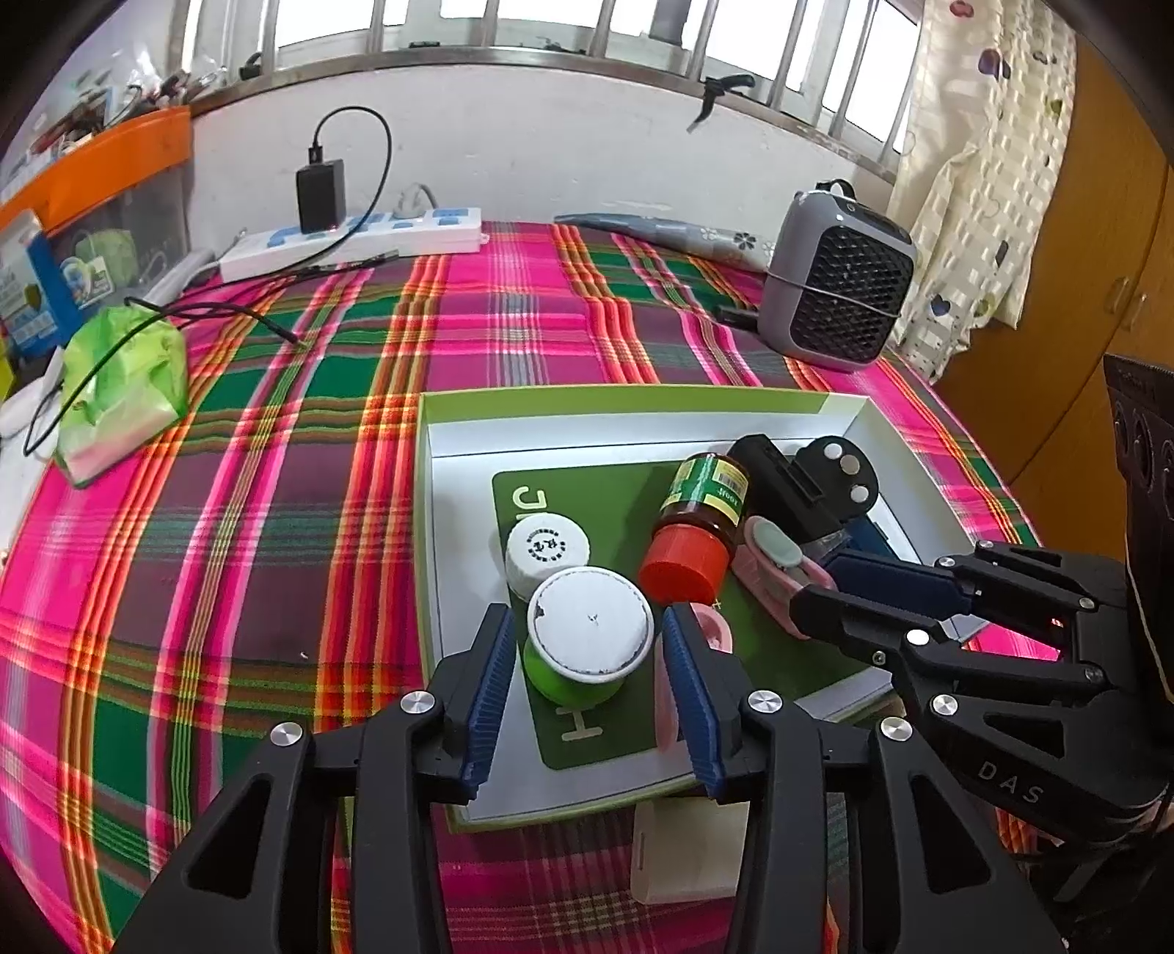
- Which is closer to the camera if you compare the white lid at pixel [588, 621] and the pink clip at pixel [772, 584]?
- the white lid
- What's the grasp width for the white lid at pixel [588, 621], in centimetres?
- about 3.3 centimetres
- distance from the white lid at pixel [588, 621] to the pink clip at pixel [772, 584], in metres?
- about 0.079 metres
